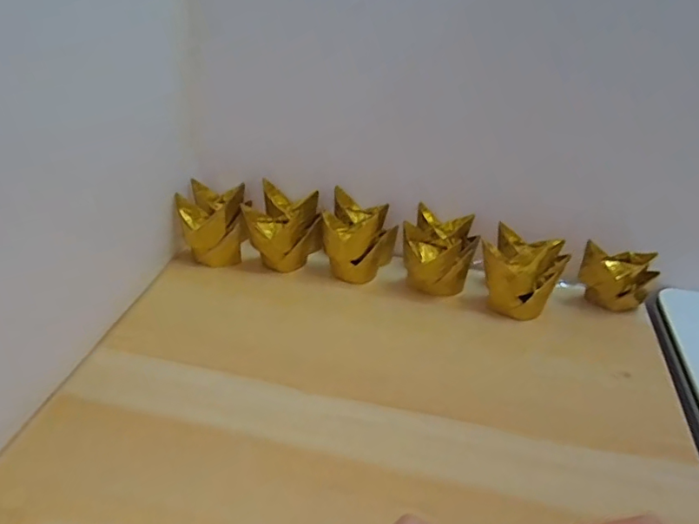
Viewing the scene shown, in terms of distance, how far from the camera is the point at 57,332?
483mm

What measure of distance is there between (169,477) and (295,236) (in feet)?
0.826

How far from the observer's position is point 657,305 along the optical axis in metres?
0.512

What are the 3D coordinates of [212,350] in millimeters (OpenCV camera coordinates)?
(-112, 72, 442)

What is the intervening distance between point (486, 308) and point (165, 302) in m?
0.297

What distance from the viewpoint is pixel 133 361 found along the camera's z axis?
0.429m

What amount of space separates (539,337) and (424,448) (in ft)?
0.553

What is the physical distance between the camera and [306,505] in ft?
1.087

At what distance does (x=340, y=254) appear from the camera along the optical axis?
1.704ft

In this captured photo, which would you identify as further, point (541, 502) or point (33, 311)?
point (33, 311)

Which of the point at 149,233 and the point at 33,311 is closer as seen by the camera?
the point at 33,311

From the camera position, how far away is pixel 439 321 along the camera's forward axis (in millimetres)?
489

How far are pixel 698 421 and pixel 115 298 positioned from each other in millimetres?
501

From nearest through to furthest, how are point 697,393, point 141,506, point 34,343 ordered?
point 141,506 → point 697,393 → point 34,343

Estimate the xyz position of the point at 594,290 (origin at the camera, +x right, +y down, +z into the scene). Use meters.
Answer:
(0.225, 0.026, 0.504)

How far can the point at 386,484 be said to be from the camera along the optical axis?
0.346 meters

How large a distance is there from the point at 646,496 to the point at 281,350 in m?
0.274

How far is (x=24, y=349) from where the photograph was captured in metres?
0.461

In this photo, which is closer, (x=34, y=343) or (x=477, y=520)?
(x=477, y=520)

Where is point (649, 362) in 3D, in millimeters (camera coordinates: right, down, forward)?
(246, 82, 449)

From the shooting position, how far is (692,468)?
0.369 m

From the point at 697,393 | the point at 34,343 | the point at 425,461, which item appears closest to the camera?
the point at 425,461

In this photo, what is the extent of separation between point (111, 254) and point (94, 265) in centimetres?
2.0
